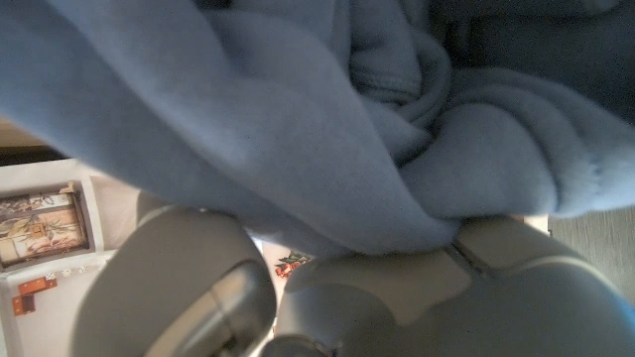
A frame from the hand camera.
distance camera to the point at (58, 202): 17.2 inches
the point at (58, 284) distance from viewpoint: 17.5 inches
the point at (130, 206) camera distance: 17.9 inches
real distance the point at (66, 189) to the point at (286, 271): 18.3 inches
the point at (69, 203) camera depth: 17.4 inches
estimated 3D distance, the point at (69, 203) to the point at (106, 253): 4.5 inches
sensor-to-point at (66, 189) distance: 17.2 inches
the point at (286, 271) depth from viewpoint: 20.3 inches
